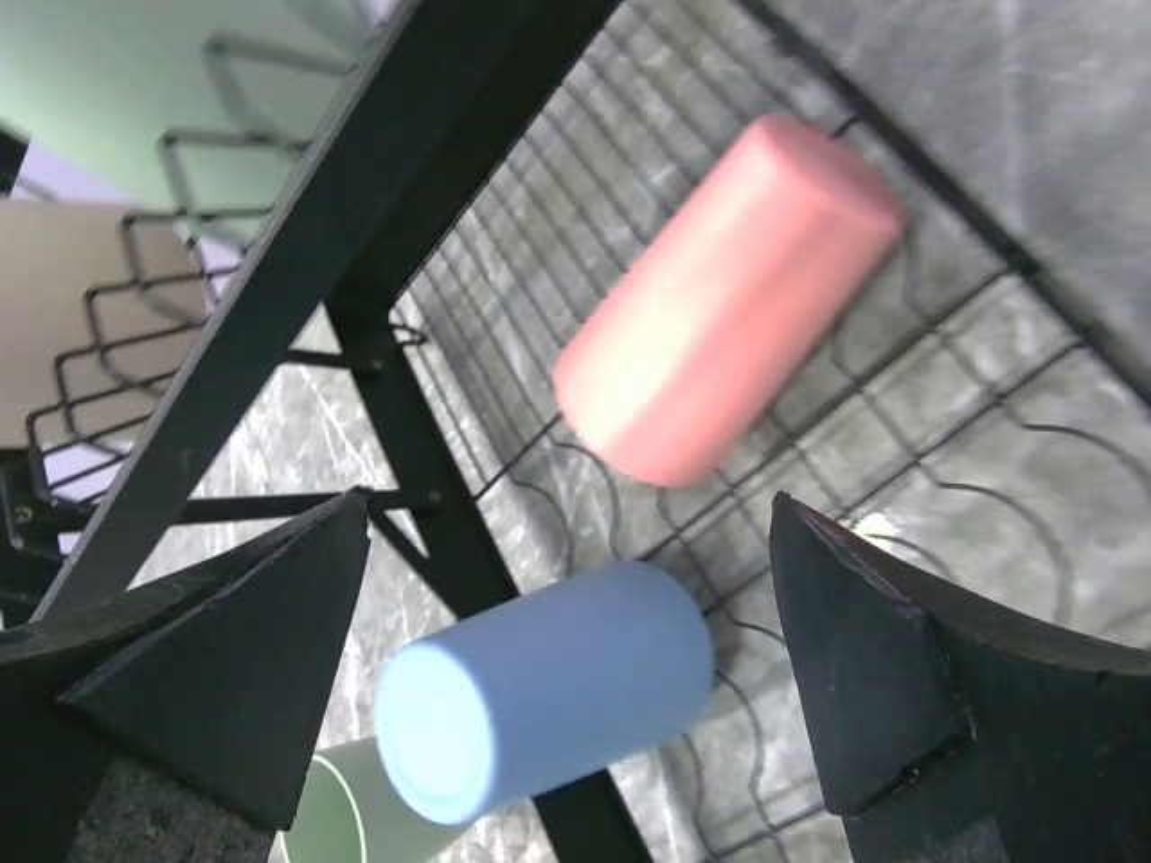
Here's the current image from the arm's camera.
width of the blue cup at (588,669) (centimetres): 6.9
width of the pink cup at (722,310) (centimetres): 7.1
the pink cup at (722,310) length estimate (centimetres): 14.2
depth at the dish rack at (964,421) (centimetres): 28.0
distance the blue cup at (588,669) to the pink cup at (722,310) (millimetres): 137
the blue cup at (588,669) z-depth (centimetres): 25.6
